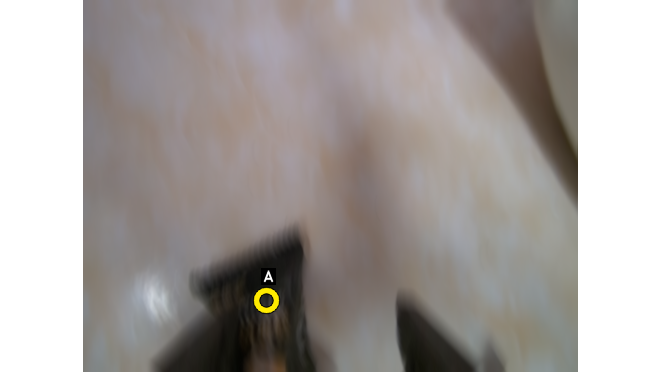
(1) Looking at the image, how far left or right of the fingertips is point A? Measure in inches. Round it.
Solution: 1 in left, approximately.
